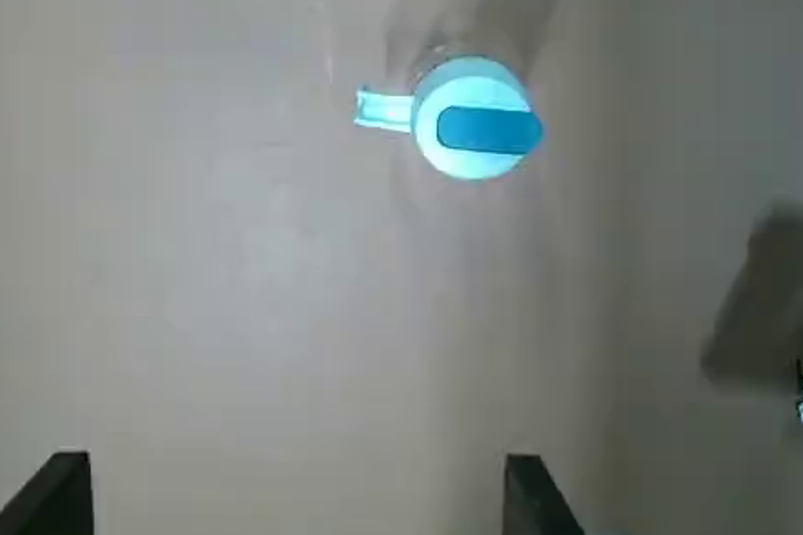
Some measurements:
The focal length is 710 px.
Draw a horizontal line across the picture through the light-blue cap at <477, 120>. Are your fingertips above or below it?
Below

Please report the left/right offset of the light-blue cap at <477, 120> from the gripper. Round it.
7 cm to the right

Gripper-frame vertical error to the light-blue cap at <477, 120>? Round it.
8 cm up

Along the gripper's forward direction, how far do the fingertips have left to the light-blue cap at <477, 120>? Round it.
Approximately 21 cm

